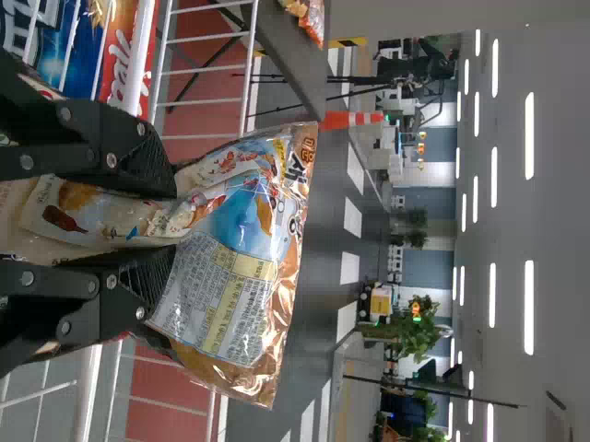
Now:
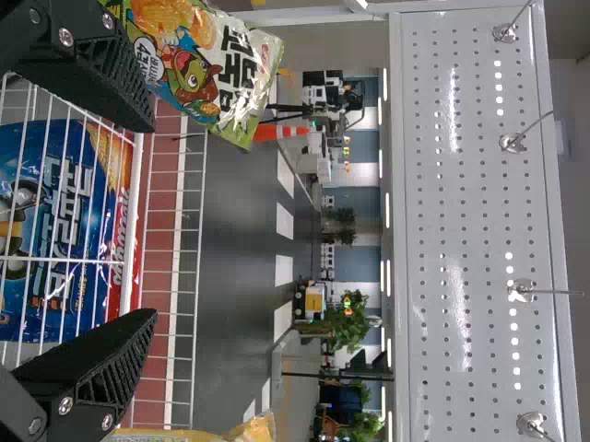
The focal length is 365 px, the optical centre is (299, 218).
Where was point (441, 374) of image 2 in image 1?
out of view
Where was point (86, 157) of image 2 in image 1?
out of view
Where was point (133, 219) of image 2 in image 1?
[135, 87]
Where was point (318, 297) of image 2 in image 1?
[384, 300]
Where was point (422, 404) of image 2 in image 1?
out of view
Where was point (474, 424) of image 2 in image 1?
out of view
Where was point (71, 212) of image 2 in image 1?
[21, 50]
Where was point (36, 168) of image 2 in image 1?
out of view
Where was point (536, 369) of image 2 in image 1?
out of view
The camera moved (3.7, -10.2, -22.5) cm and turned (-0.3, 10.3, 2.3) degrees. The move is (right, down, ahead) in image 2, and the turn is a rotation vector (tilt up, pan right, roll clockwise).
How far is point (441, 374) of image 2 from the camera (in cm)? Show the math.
Match in image 1: out of view, so can't triangulate
Depth by eye ≈ 40.6 cm
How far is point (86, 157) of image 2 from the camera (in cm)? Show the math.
Match in image 1: out of view, so can't triangulate
Depth by eye ≈ 44.5 cm
